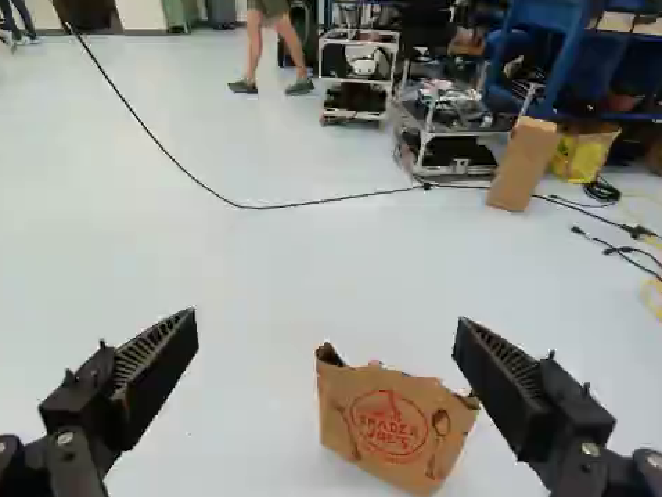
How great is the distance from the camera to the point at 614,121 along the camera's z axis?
2.076 meters

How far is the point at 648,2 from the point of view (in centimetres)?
136.3

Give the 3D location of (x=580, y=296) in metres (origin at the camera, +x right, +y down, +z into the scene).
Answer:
(1.035, 0.201, 1.381)

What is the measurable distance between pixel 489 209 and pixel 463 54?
2795 mm

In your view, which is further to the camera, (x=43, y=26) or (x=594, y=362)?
(x=43, y=26)

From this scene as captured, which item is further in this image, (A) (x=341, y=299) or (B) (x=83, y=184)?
(B) (x=83, y=184)

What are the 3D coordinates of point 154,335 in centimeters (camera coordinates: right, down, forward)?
(-7.9, 3.9, 14.6)

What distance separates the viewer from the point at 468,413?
690 millimetres

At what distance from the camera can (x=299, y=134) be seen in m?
2.571

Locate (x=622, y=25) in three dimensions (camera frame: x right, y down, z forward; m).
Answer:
(1.395, -1.068, 1.553)

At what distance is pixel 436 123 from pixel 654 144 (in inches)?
64.69

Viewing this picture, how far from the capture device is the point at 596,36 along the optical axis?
169.3cm

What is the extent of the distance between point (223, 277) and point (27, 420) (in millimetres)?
740

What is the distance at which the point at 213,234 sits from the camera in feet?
5.287

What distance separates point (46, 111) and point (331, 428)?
360.3 centimetres

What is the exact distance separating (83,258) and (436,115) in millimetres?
2018

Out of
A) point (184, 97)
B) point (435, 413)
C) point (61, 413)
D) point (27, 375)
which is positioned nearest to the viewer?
point (61, 413)

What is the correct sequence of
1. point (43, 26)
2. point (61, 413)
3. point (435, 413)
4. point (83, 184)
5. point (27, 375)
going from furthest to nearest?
1. point (43, 26)
2. point (83, 184)
3. point (27, 375)
4. point (435, 413)
5. point (61, 413)

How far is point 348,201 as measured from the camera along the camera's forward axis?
1.878 meters

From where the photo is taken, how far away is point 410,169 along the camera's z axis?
7.173 feet

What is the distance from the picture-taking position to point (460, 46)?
3642mm

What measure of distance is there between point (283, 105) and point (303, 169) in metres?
1.289

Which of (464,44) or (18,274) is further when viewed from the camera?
(464,44)
